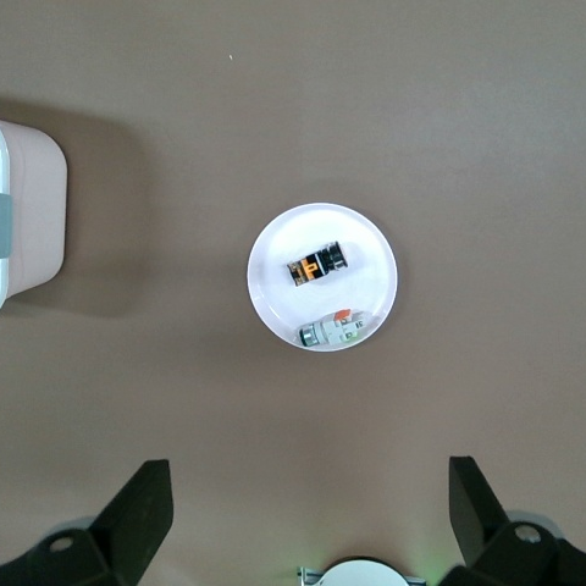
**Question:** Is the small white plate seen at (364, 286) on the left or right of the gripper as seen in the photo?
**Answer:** right

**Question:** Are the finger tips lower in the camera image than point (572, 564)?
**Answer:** no

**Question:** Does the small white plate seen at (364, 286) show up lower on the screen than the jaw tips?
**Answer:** no

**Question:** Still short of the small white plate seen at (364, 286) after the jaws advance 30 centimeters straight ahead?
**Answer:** yes

